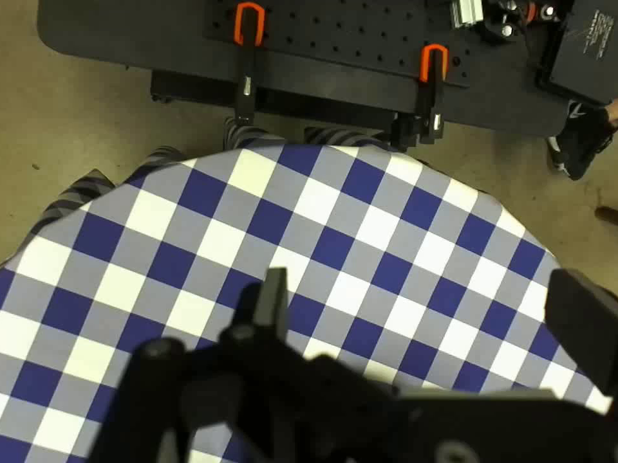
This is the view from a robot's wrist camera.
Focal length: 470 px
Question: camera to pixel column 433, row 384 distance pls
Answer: 608 millimetres.

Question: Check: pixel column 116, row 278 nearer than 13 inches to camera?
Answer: no

